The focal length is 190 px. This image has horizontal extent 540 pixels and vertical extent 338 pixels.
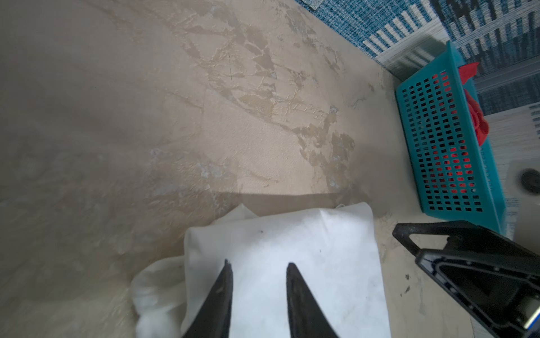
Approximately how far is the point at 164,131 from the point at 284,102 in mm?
133

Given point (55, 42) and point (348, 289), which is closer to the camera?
point (55, 42)

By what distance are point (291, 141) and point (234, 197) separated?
0.304 ft

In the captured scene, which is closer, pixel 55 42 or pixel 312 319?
pixel 312 319

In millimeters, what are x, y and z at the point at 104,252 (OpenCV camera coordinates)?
(-89, 48, 109)

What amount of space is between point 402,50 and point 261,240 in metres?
0.51

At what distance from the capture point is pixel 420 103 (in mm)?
394

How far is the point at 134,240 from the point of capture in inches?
4.62

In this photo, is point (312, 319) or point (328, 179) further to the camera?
point (328, 179)

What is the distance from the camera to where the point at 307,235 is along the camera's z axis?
0.17 metres

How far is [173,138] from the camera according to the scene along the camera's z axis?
5.54 inches

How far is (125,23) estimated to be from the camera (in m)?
0.14

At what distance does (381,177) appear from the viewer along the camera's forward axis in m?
0.33

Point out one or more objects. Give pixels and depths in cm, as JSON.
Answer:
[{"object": "white t-shirt", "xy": [292, 248], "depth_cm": 15.6}]

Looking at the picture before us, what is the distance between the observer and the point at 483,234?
0.645ft

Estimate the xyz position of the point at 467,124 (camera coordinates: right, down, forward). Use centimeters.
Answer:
(36.4, -6.3, 33.0)

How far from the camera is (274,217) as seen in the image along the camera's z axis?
0.16 m

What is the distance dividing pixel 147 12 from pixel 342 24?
334 mm
